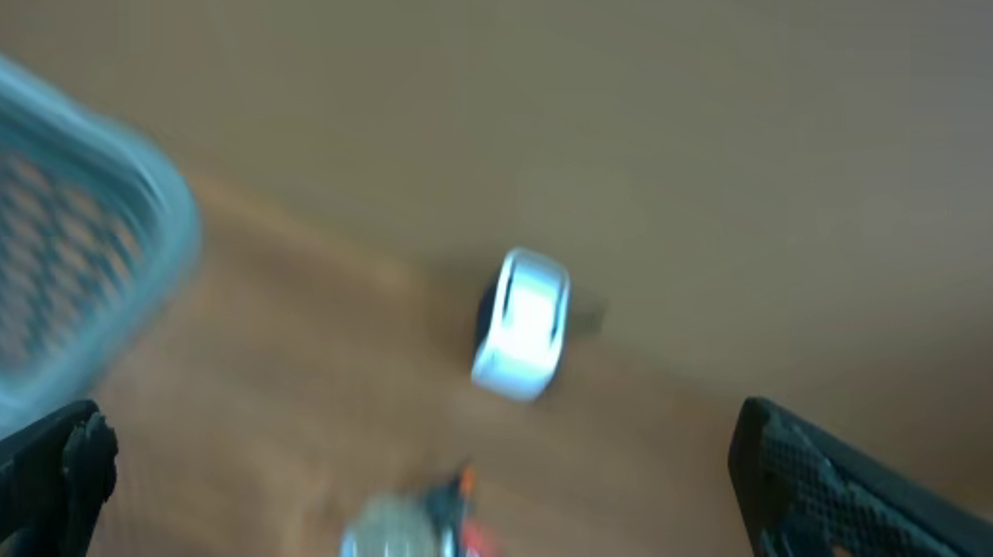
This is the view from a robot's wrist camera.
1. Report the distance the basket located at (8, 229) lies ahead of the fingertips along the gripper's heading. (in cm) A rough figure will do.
about 27 cm
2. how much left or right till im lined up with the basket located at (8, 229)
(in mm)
256 mm left
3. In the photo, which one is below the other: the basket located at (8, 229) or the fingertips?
the fingertips
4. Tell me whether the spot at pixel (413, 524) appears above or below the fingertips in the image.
below
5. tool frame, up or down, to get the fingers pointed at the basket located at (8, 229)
down
